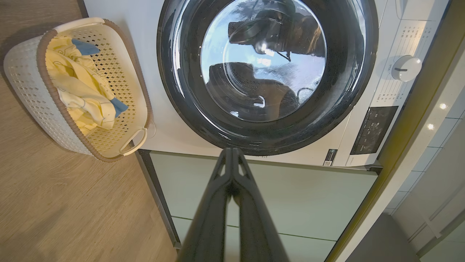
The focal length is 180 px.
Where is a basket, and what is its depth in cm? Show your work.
Position in the image: (94, 30)
Edge pixels: (55, 28), (114, 160)
Apparent size = √((114 - 55)² + (160 - 28)²) = 145 px
Actual size ≈ 27.8 cm
Depth = focal length × actual size / apparent size = 180 × 27.8 / 145 = 34.5 cm
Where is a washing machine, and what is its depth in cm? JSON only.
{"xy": [280, 76], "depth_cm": 44.4}
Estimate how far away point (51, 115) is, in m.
0.32
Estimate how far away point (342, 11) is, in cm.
32.6
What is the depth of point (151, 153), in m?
0.66
